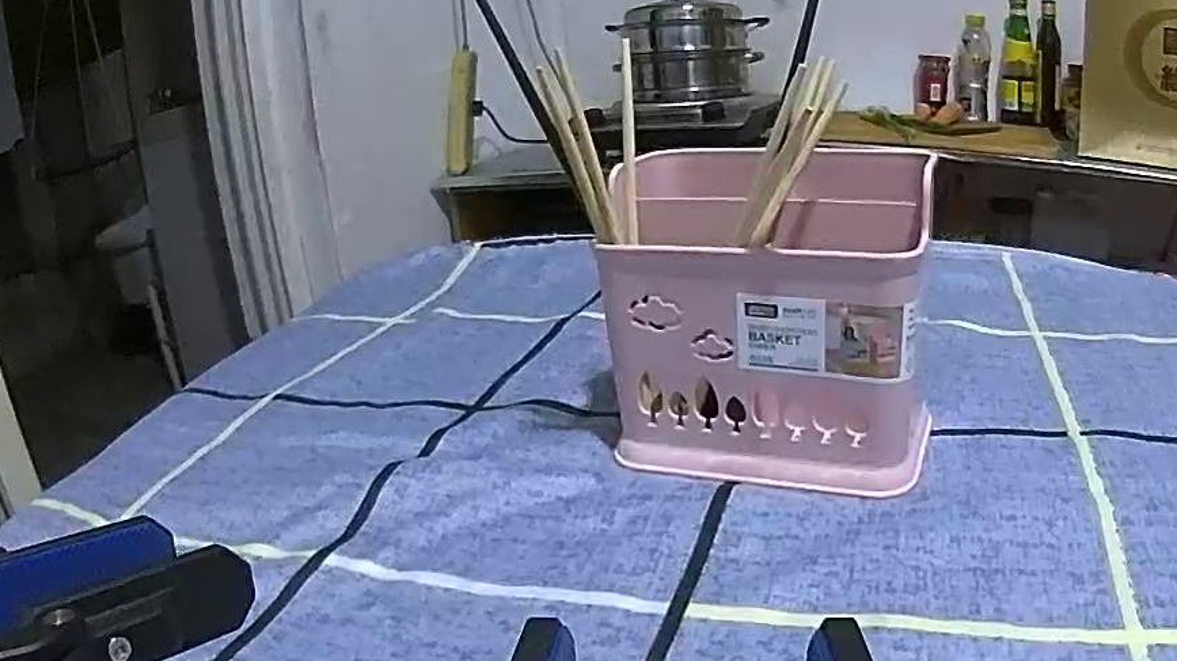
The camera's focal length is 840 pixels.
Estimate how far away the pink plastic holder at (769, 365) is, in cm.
37.5
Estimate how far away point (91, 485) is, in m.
0.42
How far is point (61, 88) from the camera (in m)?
2.35
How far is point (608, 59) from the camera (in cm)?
175.6
